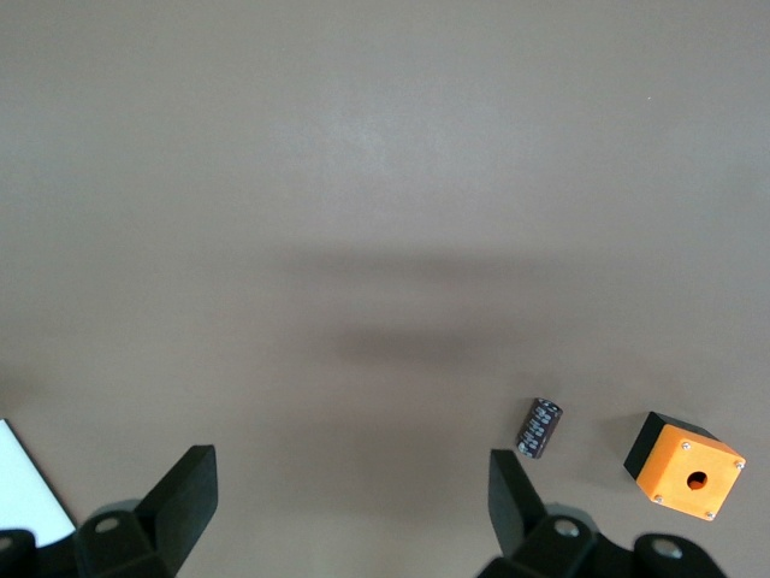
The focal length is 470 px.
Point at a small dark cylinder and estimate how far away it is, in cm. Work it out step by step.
Position in the image: (543, 428)
Endpoints: (524, 454), (550, 401)
Apparent size = √((550 − 524)² + (454 − 401)²) = 59 px
True size ≈ 6.6 cm
Depth = focal length × true size / apparent size = 470 × 6.6 / 59 = 52.6 cm
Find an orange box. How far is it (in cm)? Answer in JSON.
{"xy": [686, 466], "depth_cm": 48.0}
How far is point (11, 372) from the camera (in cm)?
55.2
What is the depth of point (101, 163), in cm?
49.7
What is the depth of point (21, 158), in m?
0.499
